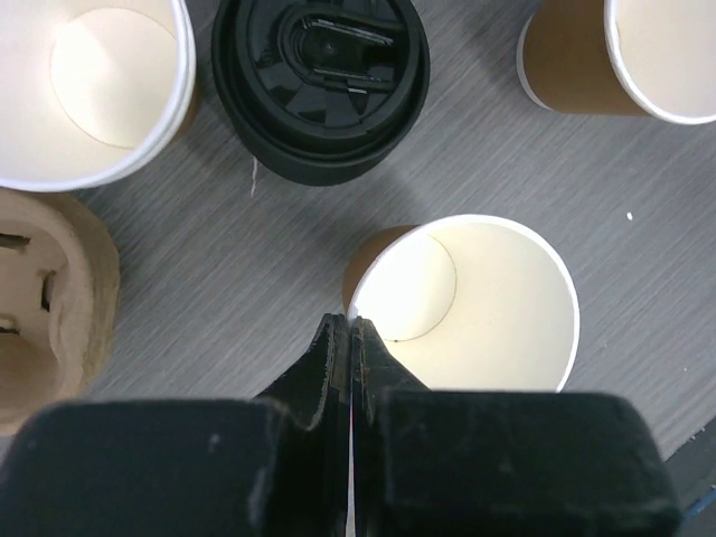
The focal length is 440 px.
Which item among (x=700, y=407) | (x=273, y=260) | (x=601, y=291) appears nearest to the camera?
(x=273, y=260)

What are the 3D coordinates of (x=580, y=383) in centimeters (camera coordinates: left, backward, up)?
(-15.9, -31.3, -8.1)

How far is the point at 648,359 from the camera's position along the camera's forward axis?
0.318 meters

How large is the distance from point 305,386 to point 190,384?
204 mm

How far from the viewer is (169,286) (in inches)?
9.70

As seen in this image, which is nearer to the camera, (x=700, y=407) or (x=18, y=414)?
(x=18, y=414)

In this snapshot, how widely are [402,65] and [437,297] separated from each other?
10.9 centimetres

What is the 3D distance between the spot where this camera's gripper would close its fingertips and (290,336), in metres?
0.125

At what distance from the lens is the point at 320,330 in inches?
5.06

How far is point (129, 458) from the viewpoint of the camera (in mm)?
31

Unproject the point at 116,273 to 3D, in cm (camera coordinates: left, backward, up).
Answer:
(11.0, -19.8, -0.1)

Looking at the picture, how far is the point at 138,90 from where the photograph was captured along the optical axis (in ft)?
0.670

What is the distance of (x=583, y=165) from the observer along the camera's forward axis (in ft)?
0.892

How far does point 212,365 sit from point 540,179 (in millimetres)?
230

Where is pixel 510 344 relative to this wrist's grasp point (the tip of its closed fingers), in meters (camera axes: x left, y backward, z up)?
(-0.067, -0.036, -0.013)

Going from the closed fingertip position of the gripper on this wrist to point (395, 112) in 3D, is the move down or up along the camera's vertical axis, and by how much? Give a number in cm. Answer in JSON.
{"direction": "up", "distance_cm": 8.1}

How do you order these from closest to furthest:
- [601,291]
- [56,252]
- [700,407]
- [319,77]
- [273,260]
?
[319,77]
[56,252]
[273,260]
[601,291]
[700,407]

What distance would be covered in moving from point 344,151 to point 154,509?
0.162m

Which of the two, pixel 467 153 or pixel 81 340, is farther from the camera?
pixel 467 153

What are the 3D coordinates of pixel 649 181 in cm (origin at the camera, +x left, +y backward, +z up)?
(-18.9, -28.3, 5.8)

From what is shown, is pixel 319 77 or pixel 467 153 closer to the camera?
pixel 319 77

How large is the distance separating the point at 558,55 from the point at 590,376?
0.721 feet

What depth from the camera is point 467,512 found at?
29 mm

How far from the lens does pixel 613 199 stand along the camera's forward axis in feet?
0.923

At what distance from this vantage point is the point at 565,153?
268 millimetres

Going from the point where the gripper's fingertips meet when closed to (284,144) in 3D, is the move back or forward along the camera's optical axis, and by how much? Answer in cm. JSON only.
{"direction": "forward", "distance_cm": 2.8}

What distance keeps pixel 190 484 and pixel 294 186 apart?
225mm
